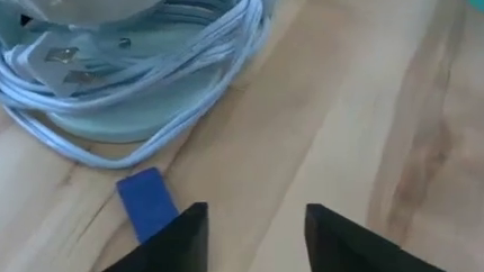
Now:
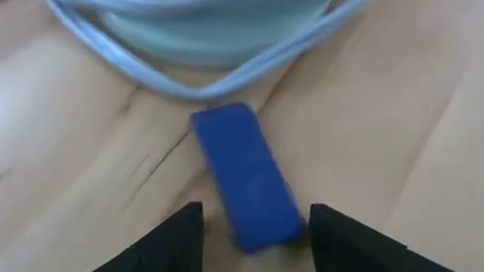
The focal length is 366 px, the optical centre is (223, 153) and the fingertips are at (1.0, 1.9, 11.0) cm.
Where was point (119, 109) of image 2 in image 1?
[61, 181]
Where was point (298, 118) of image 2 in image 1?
[197, 171]
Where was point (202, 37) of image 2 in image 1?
[118, 122]
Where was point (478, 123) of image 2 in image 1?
[332, 159]
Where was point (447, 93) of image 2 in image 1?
[310, 138]
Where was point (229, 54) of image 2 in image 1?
[141, 131]
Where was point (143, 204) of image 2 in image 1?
[80, 252]
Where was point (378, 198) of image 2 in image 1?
[257, 226]
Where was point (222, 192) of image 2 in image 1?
[137, 237]
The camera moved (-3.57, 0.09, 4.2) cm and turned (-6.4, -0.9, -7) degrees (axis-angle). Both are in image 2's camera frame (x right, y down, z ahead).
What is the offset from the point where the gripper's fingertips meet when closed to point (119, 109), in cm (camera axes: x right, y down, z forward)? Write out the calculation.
In image 1: (61, 181)
Lens distortion: small
With the camera's turn undone = (61, 181) rotated by (6.4, 0.9, 7) degrees = (68, 121)
Disparity in x = 68 - 119 = -51 px
Pixels from centre = 68 - 223 = -155 px
Depth = (focal length * move right - pixels from centre * move ahead) / disparity = (366 * (-3.57) - (-155) * 4.2) / (-51) = (-1306.62 - (-651)) / (-51) = -655.62 / (-51) = 12.9 cm
Right of the camera = (x - centre x) * depth / focal length = (119 - 223) * 12.9 / 366 = -3.7 cm
Down from the camera = (y - centre y) * depth / focal length = (109 - 153) * 12.9 / 366 = -1.6 cm
Offset = (right, down, depth) - fingertips = (-3.7, -1.6, 12.9) - (1.0, 1.9, 11.0) = (-4.7, -3.5, 1.9) cm
Would closing now pinch that exact spot? no
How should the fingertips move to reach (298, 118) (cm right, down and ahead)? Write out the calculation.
In image 1: (197, 171)
Lens distortion: small
With the camera's turn undone = (197, 171) rotated by (6.4, 0.9, 7) degrees = (203, 127)
Disparity in x = 203 - 298 = -95 px
Pixels from centre = 203 - 223 = -20 px
Depth = (focal length * move right - pixels from centre * move ahead) / disparity = (366 * (-3.57) - (-20) * 4.2) / (-95) = (-1306.62 - (-84)) / (-95) = -1222.62 / (-95) = 12.9 cm
Right of the camera = (x - centre x) * depth / focal length = (298 - 223) * 12.9 / 366 = 2.6 cm
Down from the camera = (y - centre y) * depth / focal length = (118 - 153) * 12.9 / 366 = -1.2 cm
Offset = (right, down, depth) - fingertips = (2.6, -1.2, 12.9) - (1.0, 1.9, 11.0) = (1.6, -3.1, 1.9) cm
Would closing now pinch that exact spot? no
